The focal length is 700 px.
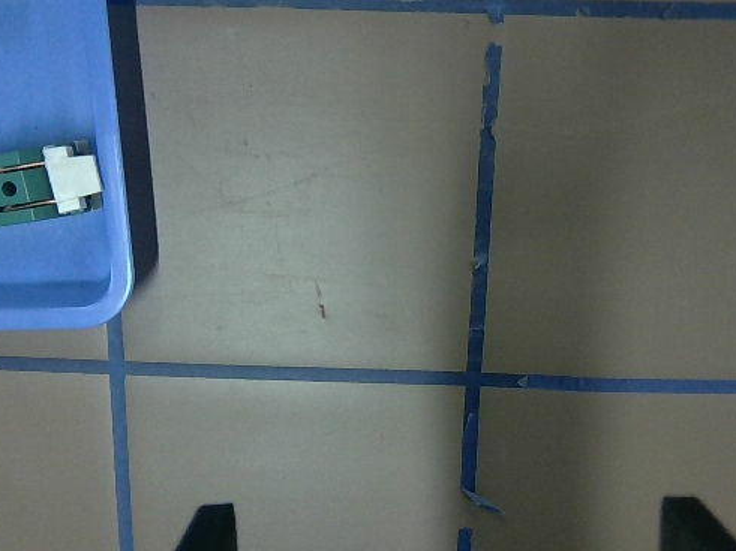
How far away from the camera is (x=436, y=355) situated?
466 millimetres

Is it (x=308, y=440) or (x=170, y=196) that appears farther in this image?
(x=308, y=440)

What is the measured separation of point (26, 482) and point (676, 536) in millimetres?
485

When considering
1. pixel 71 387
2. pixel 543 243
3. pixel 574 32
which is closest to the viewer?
pixel 574 32

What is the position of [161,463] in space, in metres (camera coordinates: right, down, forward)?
(-0.145, 0.132, 0.494)

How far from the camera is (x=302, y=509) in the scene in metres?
0.496

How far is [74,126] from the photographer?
440 millimetres

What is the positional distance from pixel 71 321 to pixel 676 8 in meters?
0.416

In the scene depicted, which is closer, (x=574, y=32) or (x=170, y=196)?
(x=574, y=32)

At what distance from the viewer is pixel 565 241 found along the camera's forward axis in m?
0.444

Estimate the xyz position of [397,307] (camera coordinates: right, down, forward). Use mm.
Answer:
(20, 21, 460)

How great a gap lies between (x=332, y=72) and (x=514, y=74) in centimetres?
11.2

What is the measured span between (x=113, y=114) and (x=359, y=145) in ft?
0.479

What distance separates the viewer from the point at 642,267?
0.445 m

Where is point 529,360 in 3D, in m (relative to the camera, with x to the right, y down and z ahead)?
(0.108, 0.057, 0.463)

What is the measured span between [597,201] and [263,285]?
0.730ft

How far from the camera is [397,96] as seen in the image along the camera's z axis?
1.405 ft

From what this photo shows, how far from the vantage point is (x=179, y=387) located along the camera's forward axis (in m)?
0.480

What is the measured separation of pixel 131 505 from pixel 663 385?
380 millimetres

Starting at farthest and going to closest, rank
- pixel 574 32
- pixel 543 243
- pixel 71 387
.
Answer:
pixel 71 387, pixel 543 243, pixel 574 32

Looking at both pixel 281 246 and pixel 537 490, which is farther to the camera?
pixel 537 490

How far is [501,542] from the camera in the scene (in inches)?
19.50

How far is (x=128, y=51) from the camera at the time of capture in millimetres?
429
